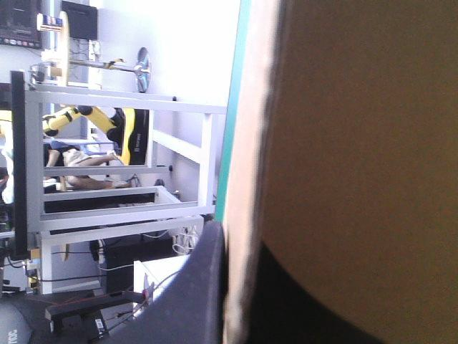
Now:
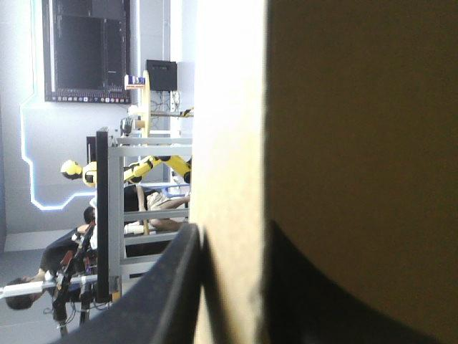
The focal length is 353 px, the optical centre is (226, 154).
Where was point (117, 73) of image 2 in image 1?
[26, 12]
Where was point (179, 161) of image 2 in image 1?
[102, 116]
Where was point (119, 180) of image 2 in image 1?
[39, 130]
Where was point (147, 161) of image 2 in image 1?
[66, 113]
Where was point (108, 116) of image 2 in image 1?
[13, 61]
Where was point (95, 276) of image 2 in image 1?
[10, 232]
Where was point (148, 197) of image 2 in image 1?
[64, 153]
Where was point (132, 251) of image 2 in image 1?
[51, 207]
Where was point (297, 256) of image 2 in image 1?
on the gripper
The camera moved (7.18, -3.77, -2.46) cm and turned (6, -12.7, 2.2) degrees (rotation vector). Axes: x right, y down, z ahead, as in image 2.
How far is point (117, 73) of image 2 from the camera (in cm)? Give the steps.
Match in image 1: (26, 12)
Lens distortion: small
With the camera's turn undone = (26, 12) rotated by (-6, 12.7, -2.2) degrees = (120, 69)
Shift in y = 69 - 73 = -4 px, too small to triangulate
Estimated depth ≈ 544.4 cm
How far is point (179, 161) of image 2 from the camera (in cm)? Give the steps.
Match in image 1: (102, 116)
Lens distortion: small
With the camera's turn undone = (102, 116) rotated by (-6, 12.7, -2.2) degrees = (185, 157)
Shift in x = 185 - 179 = 6 px, too small to triangulate
Estimated depth ≈ 414.0 cm
